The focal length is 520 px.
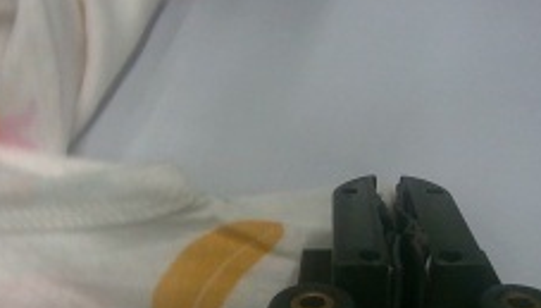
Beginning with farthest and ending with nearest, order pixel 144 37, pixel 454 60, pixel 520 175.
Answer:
pixel 144 37
pixel 454 60
pixel 520 175

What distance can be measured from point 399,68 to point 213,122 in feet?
0.174

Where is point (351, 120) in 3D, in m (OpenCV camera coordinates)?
(0.022, -0.009, 0.137)

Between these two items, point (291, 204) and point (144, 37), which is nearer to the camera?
point (291, 204)

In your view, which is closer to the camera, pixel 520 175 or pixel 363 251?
pixel 363 251

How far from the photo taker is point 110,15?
153 millimetres

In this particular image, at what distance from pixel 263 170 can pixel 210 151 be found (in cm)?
1.5

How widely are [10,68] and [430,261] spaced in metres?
0.098

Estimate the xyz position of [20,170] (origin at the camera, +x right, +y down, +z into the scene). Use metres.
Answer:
(-0.049, 0.004, 0.110)

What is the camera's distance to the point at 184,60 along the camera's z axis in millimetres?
155

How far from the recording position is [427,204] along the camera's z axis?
8.8 centimetres

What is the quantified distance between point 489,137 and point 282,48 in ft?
0.207

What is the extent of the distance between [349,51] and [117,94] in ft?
0.215

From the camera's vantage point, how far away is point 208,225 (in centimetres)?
10.3

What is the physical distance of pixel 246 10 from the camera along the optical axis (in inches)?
6.36

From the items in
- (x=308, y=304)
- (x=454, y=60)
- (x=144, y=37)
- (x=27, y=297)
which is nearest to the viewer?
(x=308, y=304)

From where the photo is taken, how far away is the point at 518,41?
5.58 inches

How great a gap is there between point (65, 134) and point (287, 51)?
2.45 inches

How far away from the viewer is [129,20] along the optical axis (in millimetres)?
156

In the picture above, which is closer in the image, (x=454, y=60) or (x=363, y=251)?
(x=363, y=251)

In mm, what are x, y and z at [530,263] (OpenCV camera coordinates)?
(59, 25, 110)

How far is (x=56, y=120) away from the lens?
0.125 metres

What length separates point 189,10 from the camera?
0.165 m
